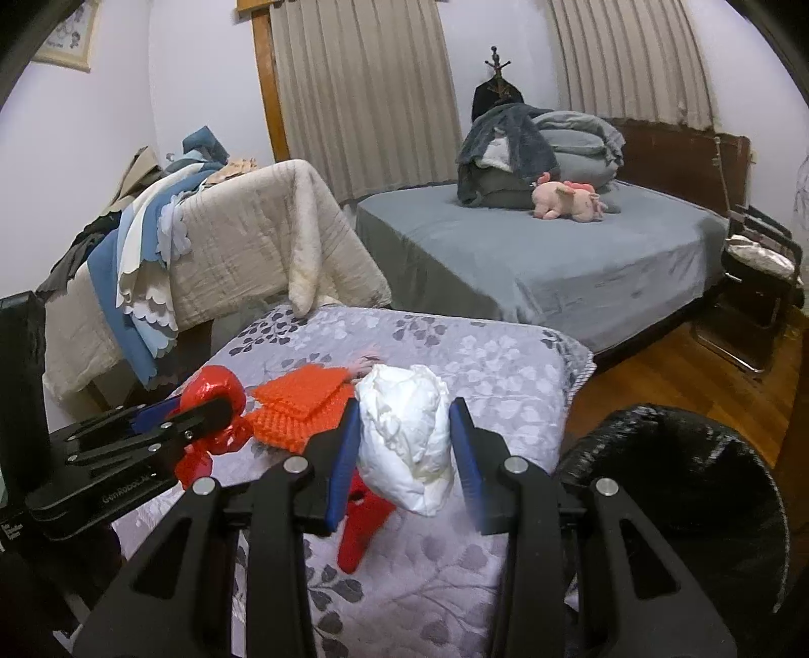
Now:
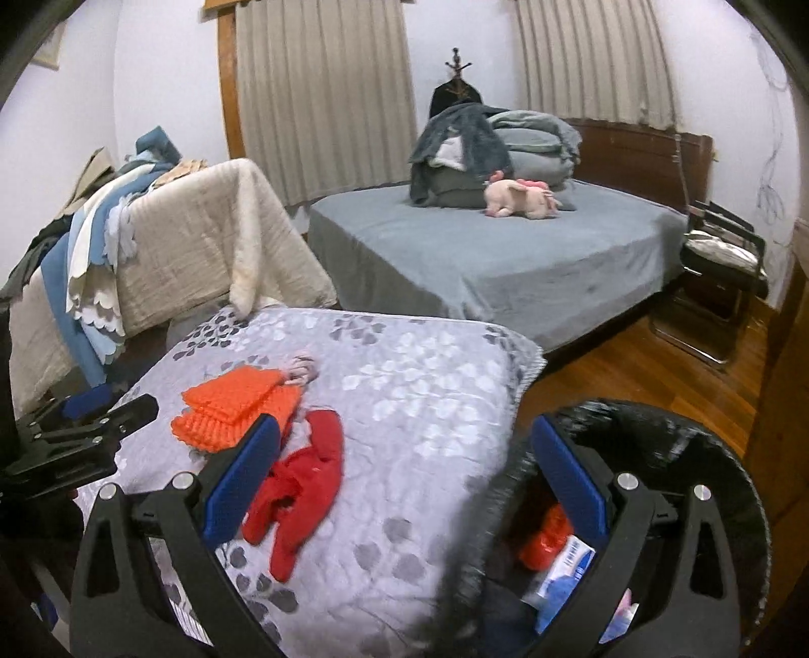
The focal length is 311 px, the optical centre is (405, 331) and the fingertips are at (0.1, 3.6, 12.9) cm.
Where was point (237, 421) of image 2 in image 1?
[308, 418]
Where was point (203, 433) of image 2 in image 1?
[276, 429]
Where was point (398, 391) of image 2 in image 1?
[463, 391]
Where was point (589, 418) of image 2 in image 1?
[639, 421]
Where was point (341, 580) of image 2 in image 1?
[407, 570]
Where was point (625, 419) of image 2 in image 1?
[670, 424]
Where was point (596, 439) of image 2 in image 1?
[644, 442]
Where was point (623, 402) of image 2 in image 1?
[668, 408]
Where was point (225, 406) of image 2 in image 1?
[297, 402]
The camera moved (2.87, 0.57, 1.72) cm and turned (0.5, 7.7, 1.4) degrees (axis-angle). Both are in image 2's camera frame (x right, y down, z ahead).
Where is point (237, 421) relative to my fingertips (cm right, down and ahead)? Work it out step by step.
Match in image 1: (308, 418)
Lens distortion: too large to triangulate
Depth ≈ 25.4 cm
Right of the camera ≈ -15.9 cm
Down from the camera ≈ 8.4 cm
Offset = (right, down, depth) − fingertips = (-15.9, 8.4, 25.4) − (0.1, 3.6, 12.9) = (-16.0, 4.8, 12.5) cm
Between the fingers? no
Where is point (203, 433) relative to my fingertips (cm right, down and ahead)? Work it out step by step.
Match in image 1: (276, 429)
Lens distortion: too large to triangulate
Depth ≈ 21.9 cm
Right of the camera ≈ -17.7 cm
Down from the camera ≈ 8.9 cm
Offset = (right, down, depth) − fingertips = (-17.7, 8.9, 21.9) − (0.1, 3.6, 12.9) = (-17.8, 5.3, 9.0) cm
Between the fingers? no
